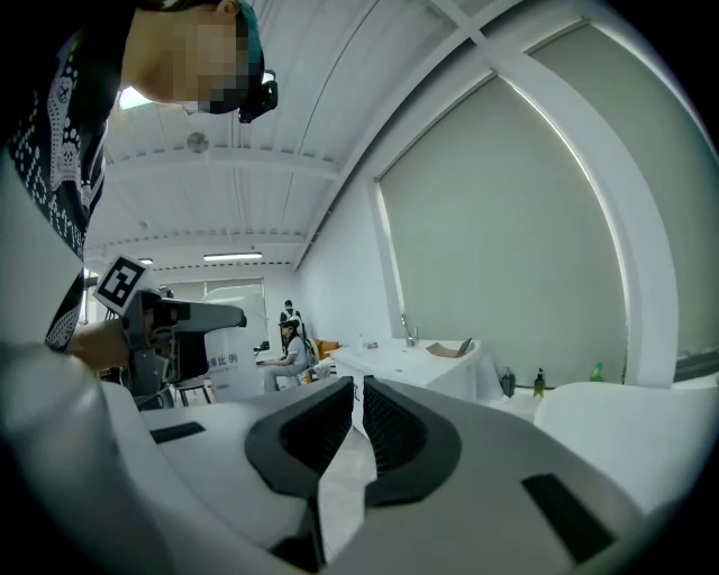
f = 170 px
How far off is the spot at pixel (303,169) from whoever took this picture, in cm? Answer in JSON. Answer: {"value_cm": 163.8}
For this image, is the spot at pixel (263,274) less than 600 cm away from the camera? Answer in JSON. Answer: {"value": true}
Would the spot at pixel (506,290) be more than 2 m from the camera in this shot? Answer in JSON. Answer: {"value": false}
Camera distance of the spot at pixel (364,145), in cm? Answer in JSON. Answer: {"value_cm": 146.9}
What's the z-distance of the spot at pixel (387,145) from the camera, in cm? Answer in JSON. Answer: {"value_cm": 138.9}
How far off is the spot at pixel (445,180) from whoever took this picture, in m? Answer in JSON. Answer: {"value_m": 1.118}
